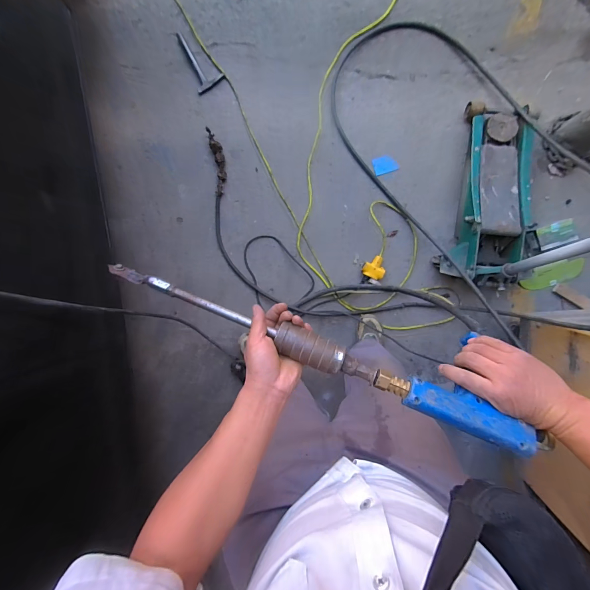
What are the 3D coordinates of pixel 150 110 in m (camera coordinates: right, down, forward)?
(-0.586, -0.750, 1.188)

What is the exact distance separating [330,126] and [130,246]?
924 millimetres

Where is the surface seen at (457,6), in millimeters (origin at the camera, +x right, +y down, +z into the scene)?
(600, -1067, 1084)

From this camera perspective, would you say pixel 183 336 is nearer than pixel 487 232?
No

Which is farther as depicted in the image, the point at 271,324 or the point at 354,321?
the point at 354,321

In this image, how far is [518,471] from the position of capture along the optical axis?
109.3 cm

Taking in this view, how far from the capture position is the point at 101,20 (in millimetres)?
1163

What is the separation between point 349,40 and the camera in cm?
113.8

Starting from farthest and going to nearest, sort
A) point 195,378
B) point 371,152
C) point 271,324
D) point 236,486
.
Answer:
point 195,378
point 371,152
point 271,324
point 236,486

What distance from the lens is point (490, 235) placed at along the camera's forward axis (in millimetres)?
1038

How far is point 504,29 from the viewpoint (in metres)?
1.095

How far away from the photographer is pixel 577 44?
107.8 centimetres

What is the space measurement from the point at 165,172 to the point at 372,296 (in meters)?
0.972

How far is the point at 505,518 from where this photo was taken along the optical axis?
277 millimetres

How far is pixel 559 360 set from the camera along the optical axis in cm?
87.6

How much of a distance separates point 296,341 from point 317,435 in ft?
0.806

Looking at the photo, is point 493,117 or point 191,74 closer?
point 493,117

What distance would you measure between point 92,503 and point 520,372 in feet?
3.487

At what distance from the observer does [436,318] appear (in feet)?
3.879

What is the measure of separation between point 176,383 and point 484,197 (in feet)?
4.578

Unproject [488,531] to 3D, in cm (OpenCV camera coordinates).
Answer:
(18.8, 22.9, 28.8)

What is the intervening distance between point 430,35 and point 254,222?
3.244ft

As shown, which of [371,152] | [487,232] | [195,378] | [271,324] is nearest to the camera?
[271,324]
